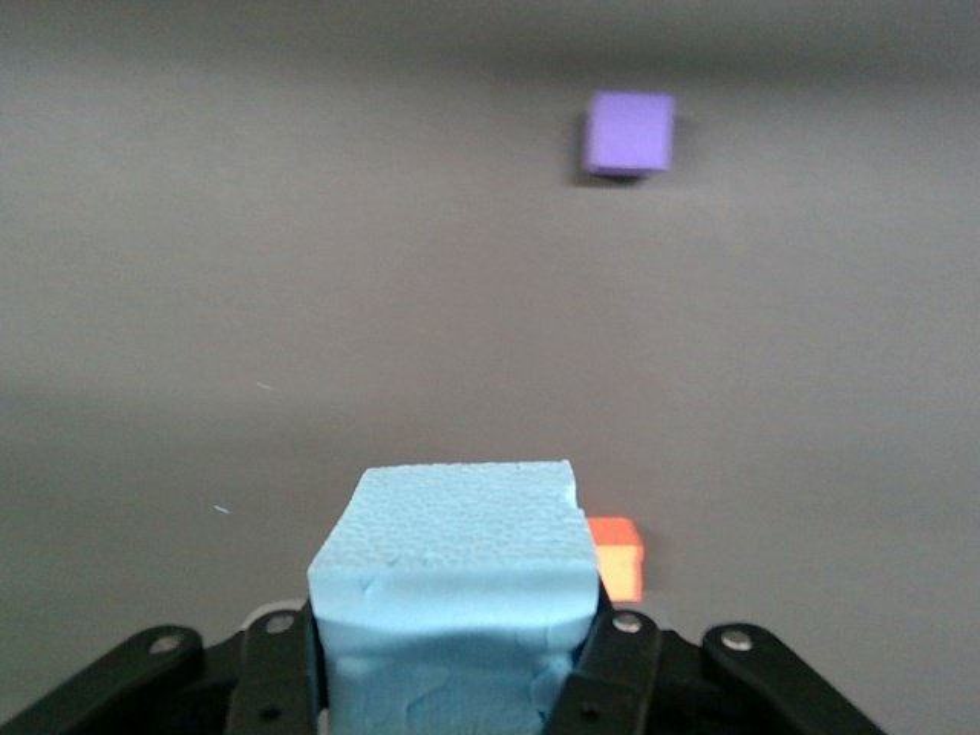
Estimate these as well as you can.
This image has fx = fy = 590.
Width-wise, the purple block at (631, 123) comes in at 7.2 cm.
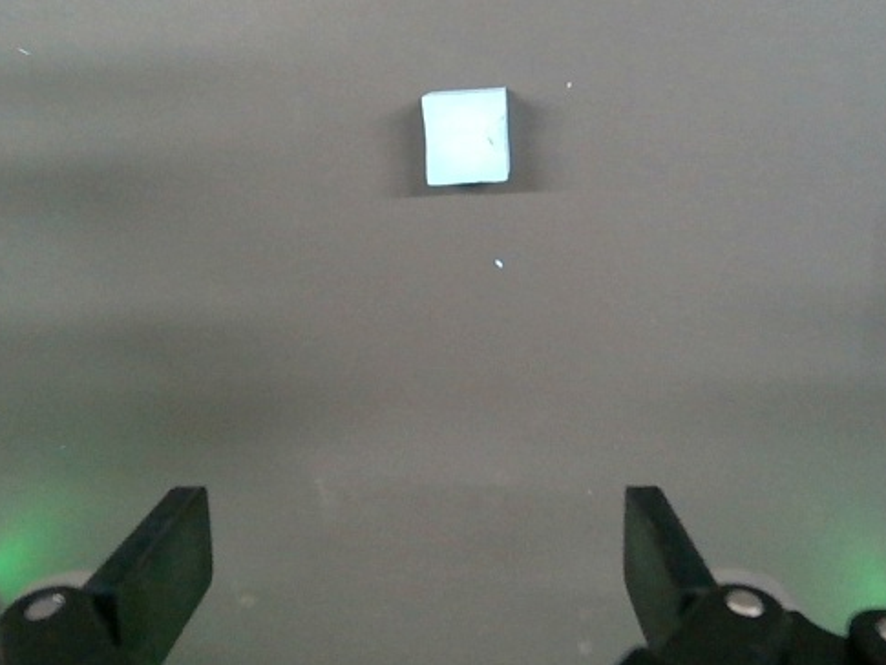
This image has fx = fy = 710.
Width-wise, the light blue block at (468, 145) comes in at 5.5 cm.
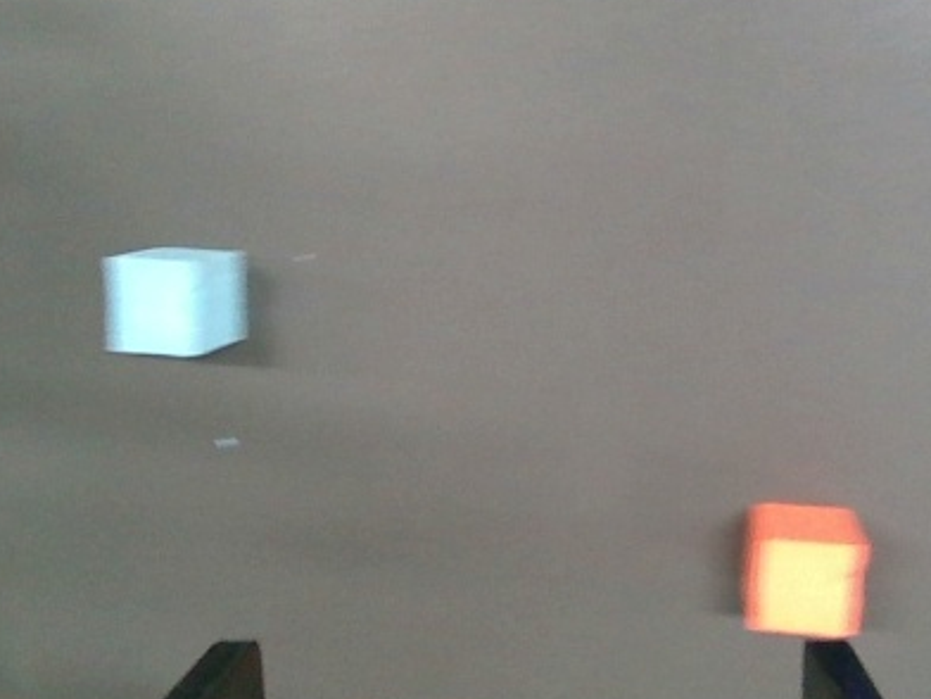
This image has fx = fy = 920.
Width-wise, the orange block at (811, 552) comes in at 7.2 cm.
